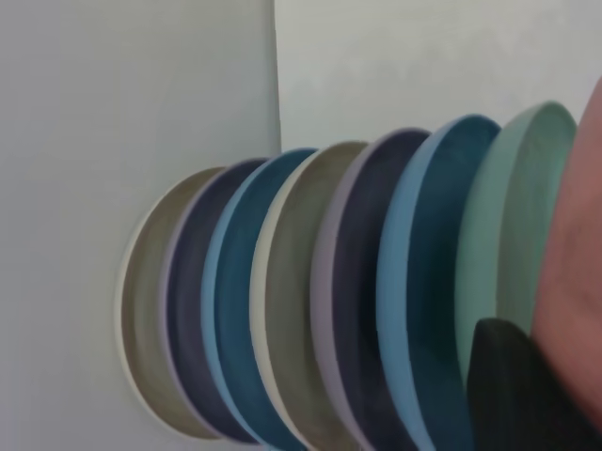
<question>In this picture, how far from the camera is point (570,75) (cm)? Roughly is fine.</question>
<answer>About 39 cm from the camera.</answer>
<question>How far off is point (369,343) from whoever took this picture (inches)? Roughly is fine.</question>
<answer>Around 11 in.</answer>
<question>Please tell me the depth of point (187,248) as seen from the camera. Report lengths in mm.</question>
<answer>Estimated at 330 mm.</answer>
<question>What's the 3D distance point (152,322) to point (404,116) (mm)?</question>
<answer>My estimate is 245 mm.</answer>
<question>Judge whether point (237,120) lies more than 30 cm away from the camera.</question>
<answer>Yep</answer>
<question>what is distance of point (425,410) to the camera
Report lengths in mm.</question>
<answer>Roughly 246 mm from the viewpoint.</answer>
